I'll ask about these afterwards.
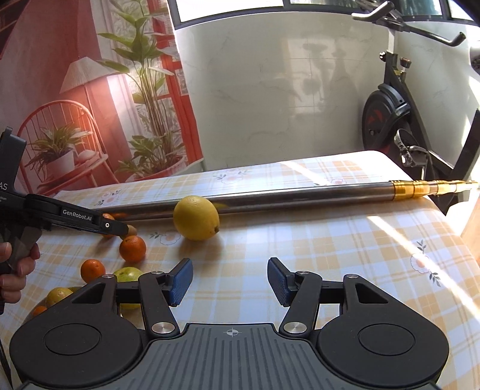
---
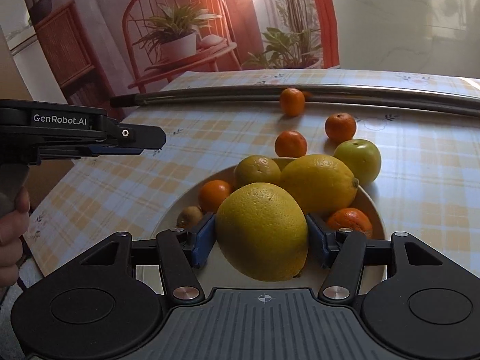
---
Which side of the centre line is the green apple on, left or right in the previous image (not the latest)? Left.
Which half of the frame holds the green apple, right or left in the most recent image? Right.
